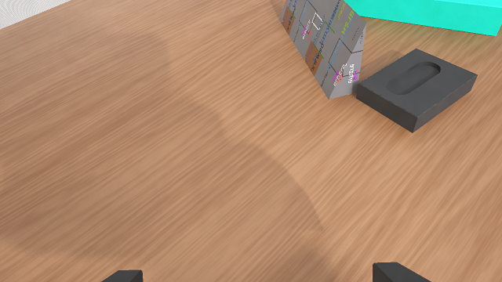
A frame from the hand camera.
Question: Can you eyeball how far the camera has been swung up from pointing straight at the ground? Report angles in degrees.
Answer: roughly 43 degrees

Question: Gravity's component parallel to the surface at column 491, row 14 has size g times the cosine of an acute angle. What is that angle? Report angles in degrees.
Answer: roughly 0 degrees

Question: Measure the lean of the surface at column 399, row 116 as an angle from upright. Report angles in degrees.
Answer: roughly 0 degrees

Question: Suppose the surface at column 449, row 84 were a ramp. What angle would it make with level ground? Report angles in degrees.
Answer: roughly 0 degrees

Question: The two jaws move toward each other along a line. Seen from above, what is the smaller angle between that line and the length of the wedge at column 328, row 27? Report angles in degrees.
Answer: roughly 79 degrees

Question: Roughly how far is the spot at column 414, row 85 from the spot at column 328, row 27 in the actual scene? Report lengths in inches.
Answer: roughly 2.9 inches

